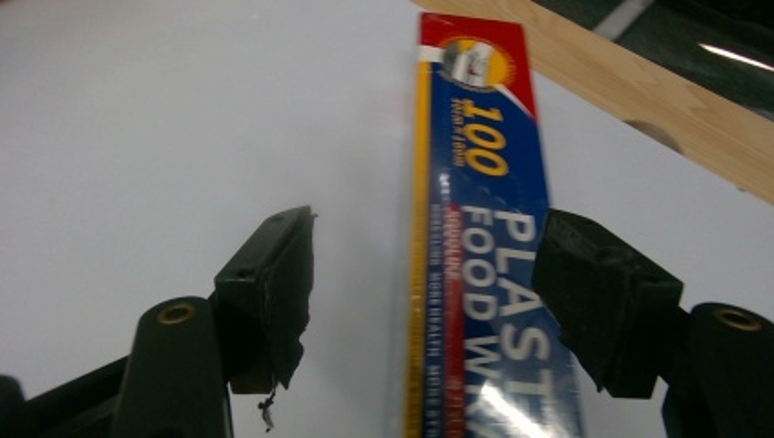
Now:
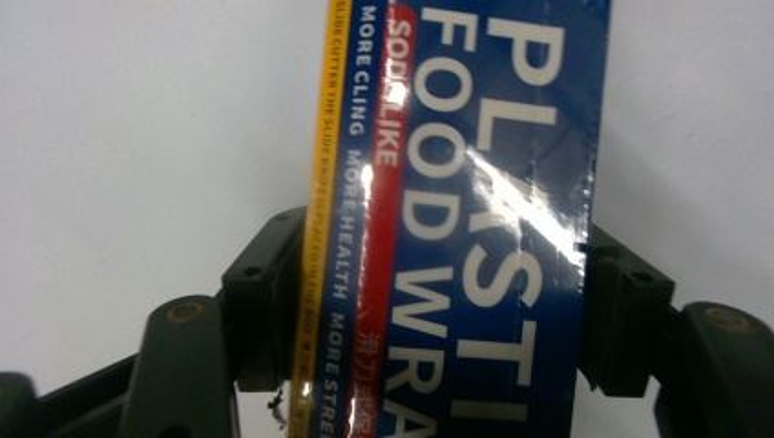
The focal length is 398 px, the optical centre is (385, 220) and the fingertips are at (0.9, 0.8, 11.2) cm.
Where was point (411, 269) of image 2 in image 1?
[473, 337]
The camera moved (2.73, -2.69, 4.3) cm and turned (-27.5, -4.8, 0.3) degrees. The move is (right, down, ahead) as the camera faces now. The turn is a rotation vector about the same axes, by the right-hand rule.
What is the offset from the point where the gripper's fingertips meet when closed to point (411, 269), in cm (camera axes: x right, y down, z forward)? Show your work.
In image 1: (473, 337)
Lens distortion: small
Without the rotation = (473, 337) rotated by (27.5, 4.8, -0.3) degrees = (507, 142)
Disparity in y = 142 - 269 = -127 px
Pixels from centre = 142 - 220 = -78 px
Depth = (focal length * move down - pixels from centre * move ahead) / disparity = (398 * (-2.69) - (-78) * 4.3) / (-127) = (-1070.62 - (-335.4)) / (-127) = -735.22 / (-127) = 5.8 cm
Right of the camera = (x - centre x) * depth / focal length = (411 - 385) * 5.8 / 398 = 0.4 cm
Down from the camera = (y - centre y) * depth / focal length = (269 - 220) * 5.8 / 398 = 0.7 cm
Offset = (right, down, depth) - fingertips = (0.4, 0.7, 5.8) - (0.9, 0.8, 11.2) = (-0.5, -0.1, -5.4) cm
Between the fingers? no
